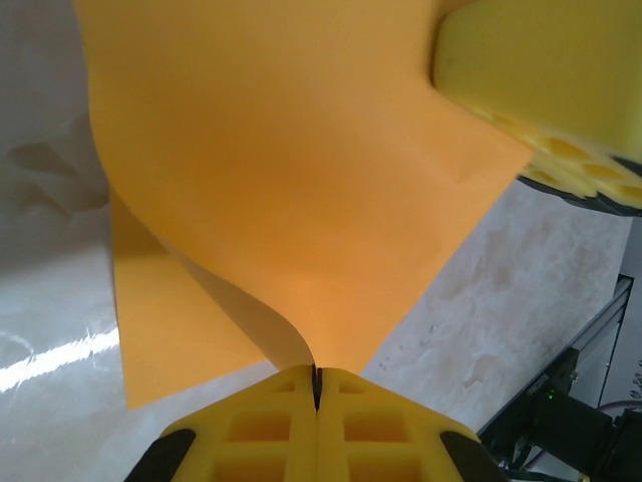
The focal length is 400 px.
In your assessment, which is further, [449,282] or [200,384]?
[449,282]

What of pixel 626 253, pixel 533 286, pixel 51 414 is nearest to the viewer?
pixel 51 414

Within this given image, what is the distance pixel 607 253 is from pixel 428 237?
18.99 inches

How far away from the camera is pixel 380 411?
0.071 m

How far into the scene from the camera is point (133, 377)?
134mm

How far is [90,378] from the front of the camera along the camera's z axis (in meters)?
0.125

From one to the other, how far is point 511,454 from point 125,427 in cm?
40.0

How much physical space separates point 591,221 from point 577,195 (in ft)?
1.164

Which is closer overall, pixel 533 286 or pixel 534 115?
pixel 534 115

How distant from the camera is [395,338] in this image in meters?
0.228

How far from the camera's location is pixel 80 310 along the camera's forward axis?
0.387 feet

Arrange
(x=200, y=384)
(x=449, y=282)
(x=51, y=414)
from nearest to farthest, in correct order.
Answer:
1. (x=51, y=414)
2. (x=200, y=384)
3. (x=449, y=282)

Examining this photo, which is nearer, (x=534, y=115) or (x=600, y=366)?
(x=534, y=115)

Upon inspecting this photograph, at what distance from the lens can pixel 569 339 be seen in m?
0.461

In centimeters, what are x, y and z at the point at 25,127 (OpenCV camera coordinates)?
(-7.3, -3.0, 9.8)

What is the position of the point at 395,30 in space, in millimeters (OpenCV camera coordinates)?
(16, -42, 76)

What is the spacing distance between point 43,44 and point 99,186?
3.7 centimetres

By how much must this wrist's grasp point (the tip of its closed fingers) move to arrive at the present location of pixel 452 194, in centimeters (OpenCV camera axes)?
(3.3, -4.7, 0.3)

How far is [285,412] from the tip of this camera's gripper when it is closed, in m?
0.024

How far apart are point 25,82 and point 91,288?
58 mm

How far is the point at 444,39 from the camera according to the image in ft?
0.248

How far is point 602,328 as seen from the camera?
1.802ft

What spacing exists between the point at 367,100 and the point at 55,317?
106 millimetres

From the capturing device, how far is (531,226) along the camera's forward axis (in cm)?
30.7

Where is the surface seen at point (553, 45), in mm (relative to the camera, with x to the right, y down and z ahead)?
(40, -34, 66)

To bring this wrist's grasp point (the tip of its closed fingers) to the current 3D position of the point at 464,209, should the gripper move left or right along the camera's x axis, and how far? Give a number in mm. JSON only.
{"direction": "right", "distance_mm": 37}

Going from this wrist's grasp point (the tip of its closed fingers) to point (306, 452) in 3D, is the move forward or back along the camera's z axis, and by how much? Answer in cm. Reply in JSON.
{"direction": "back", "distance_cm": 3.5}
